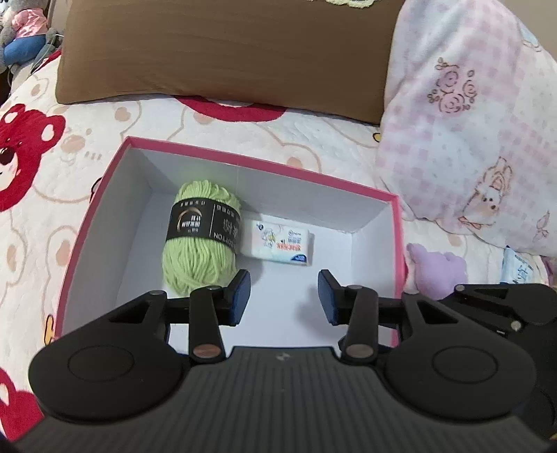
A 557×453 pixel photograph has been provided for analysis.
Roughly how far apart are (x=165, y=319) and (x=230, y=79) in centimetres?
34.7

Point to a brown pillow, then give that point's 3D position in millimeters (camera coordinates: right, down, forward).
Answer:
(223, 52), at (-80, -223, 302)

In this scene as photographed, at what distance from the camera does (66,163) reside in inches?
11.36

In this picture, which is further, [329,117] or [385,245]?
[329,117]

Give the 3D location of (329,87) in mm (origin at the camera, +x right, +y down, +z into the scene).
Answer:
(70, -185, 342)

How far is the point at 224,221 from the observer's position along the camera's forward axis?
0.245 m

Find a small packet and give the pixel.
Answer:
(519, 272)

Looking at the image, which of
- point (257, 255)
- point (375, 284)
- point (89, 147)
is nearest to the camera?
point (375, 284)

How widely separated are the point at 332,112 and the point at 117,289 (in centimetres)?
39.5

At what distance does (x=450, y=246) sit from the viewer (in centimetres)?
36.2

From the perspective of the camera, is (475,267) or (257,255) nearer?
(257,255)

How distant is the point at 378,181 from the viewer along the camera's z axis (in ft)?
1.162

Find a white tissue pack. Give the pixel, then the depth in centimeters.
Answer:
(282, 244), 29.3 centimeters

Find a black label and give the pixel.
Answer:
[200, 221]

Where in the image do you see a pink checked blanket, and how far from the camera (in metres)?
[470, 122], 0.270 metres

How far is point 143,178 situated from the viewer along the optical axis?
0.899 ft

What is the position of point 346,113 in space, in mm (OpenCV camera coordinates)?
(105, -162, 387)

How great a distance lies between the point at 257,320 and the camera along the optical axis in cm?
27.3

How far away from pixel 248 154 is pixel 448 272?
0.333 meters

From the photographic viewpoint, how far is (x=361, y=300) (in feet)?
0.301

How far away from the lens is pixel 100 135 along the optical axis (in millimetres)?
320

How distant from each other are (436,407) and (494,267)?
505 mm

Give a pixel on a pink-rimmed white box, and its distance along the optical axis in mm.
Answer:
(104, 195), 201 mm
